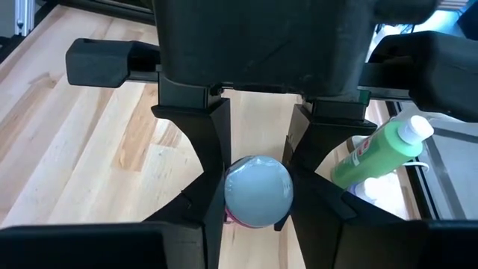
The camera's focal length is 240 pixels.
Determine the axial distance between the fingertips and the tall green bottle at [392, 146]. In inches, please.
Roughly 6.5 inches.
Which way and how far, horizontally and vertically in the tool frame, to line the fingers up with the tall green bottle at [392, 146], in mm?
172 millimeters to the right, 59 millimeters down.
